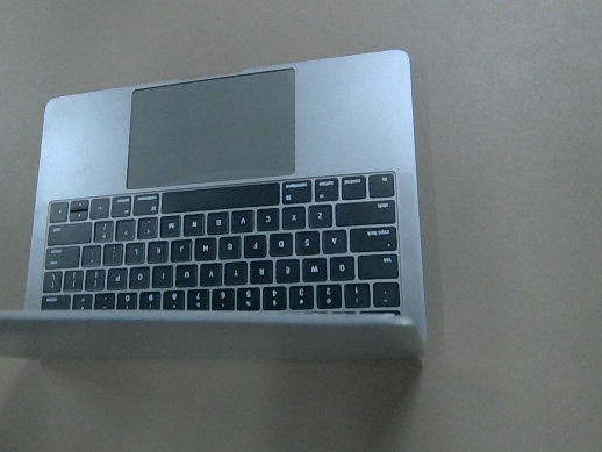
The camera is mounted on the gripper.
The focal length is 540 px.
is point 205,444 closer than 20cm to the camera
nope
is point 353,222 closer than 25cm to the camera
nope
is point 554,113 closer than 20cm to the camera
nope
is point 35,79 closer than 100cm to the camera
yep
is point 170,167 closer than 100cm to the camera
yep
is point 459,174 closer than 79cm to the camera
yep
